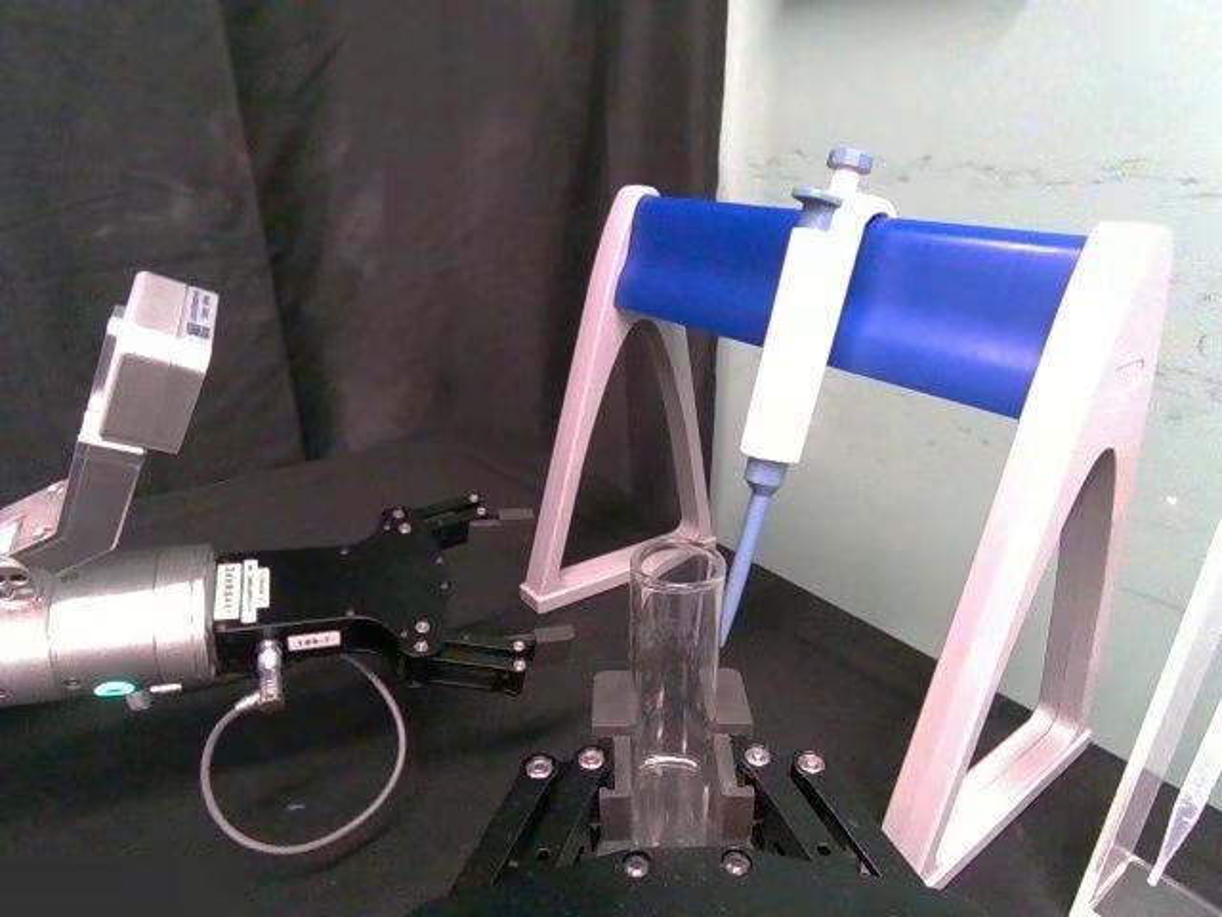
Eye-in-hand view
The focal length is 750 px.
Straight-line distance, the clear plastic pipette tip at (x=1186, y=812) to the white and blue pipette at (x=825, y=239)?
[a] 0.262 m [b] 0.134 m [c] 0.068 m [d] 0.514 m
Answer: a
